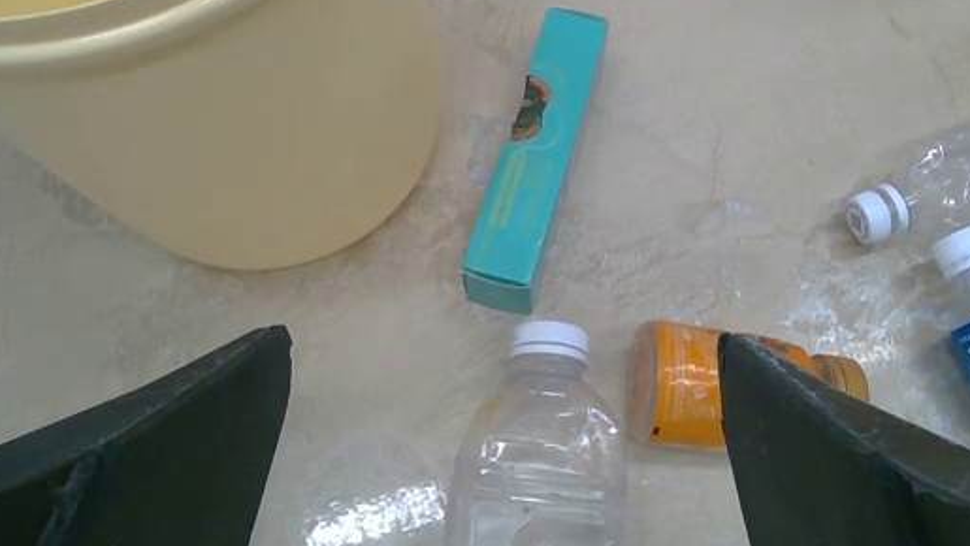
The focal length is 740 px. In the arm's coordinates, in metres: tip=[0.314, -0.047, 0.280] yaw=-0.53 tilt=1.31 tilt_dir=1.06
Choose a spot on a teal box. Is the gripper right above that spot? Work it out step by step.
Teal box: pixel (501, 266)
Spot straight below the gripper: (536, 478)
Gap right in the image ~ -0.019 m
Gap up in the image ~ 0.112 m
Image right, in the arm's axes = (cos(yaw), sin(yaw)) = (cos(-0.53), sin(-0.53)) = (0.863, -0.506)
Image up, in the arm's axes = (-sin(yaw), cos(yaw)) = (0.506, 0.863)
Move = gap right * image right + gap up * image up = -0.019 * (0.863, -0.506) + 0.112 * (0.506, 0.863) = (0.040, 0.106) m
New position = tip + move = (0.314, -0.047) + (0.040, 0.106) = (0.354, 0.059) m
Distance to move = sqrt(0.040**2 + 0.106**2) = 0.113 m
Lined up (within 0.02 m)? 0.113 >= 0.02, so no
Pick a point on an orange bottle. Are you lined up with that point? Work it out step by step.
Orange bottle: pixel (673, 411)
Spot straight below the gripper: (536, 478)
Gap right in the image ~ 0.065 m
Gap up in the image ~ 0.033 m
Image right, in the arm's axes = (cos(yaw), sin(yaw)) = (cos(-0.53), sin(-0.53)) = (0.863, -0.506)
Image up, in the arm's axes = (-sin(yaw), cos(yaw)) = (0.506, 0.863)
Move = gap right * image right + gap up * image up = 0.065 * (0.863, -0.506) + 0.033 * (0.506, 0.863) = (0.073, -0.004) m
New position = tip + move = (0.314, -0.047) + (0.073, -0.004) = (0.387, -0.051) m
Distance to move = sqrt(0.073**2 + (-0.004)**2) = 0.073 m
Lined up (within 0.02 m)? 0.073 >= 0.02, so no
